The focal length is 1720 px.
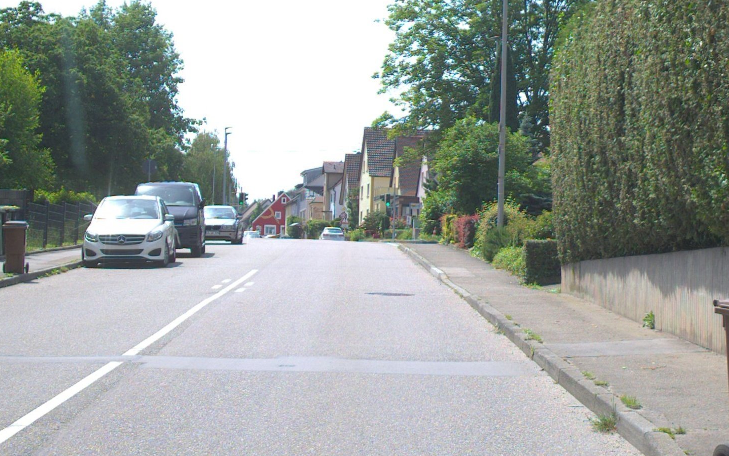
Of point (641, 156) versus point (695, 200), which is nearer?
point (695, 200)

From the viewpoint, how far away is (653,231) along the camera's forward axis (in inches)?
735

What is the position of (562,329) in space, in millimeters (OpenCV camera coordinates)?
(2152, 1090, 18635)

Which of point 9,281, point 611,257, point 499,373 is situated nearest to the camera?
point 499,373

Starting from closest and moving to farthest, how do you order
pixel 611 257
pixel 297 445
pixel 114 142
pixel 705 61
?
pixel 297 445
pixel 705 61
pixel 611 257
pixel 114 142

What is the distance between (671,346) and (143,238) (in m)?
22.4

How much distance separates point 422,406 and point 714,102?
3580mm

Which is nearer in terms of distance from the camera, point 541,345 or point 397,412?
point 397,412

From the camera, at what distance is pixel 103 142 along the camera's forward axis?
2924 inches

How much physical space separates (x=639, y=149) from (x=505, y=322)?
3.67m

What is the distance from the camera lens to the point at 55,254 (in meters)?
37.7

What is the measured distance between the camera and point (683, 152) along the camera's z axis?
15.7 meters

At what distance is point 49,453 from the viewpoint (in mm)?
10065

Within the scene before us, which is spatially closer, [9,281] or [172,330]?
[172,330]

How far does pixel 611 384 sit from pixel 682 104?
327cm

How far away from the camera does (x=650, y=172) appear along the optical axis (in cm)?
1785

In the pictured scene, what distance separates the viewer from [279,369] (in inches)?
599

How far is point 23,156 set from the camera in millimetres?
49509

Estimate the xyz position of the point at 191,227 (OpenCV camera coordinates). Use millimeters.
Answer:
(-4400, -13, 43990)

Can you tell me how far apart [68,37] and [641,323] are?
56615 millimetres

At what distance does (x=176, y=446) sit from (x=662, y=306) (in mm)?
9367

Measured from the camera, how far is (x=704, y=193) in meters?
15.1

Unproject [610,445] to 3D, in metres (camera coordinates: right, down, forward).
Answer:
(1.55, 1.35, 10.76)
